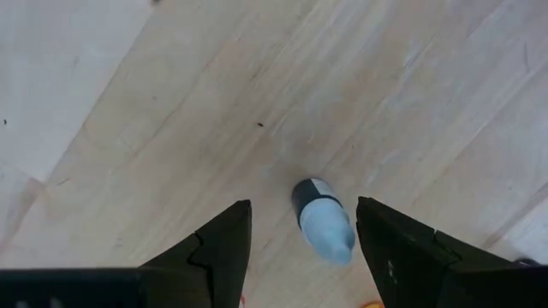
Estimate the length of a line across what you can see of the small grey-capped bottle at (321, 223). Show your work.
Physical span ≈ 1.7 cm
Edge pixels: (301, 231), (346, 214)
Span in pixels = √((346 - 301)² + (231 - 214)²) = 48 px
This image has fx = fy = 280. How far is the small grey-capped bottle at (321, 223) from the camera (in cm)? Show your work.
Depth = focal length · physical span / span in pixels = 280 · 1.7 / 48 = 9.9 cm
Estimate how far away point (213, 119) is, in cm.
11.6
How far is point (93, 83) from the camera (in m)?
0.109
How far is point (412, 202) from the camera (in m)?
0.132
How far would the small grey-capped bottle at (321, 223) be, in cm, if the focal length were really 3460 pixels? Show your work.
Depth = focal length · physical span / span in pixels = 3460 · 1.7 / 48 = 122.5 cm
